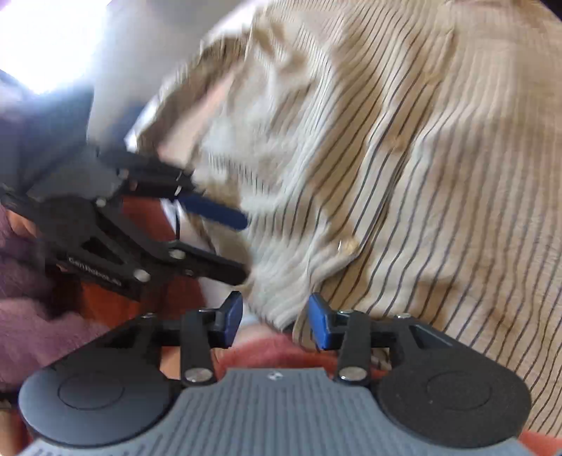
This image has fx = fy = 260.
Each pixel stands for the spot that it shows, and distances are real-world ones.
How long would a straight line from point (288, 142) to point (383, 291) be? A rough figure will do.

7 inches.

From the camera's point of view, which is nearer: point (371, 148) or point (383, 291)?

Point (383, 291).

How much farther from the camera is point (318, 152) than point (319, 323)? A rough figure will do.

5 inches.

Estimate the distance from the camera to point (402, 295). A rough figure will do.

6 inches.

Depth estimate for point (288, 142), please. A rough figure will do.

10 inches.

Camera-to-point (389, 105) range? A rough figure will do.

8 inches.

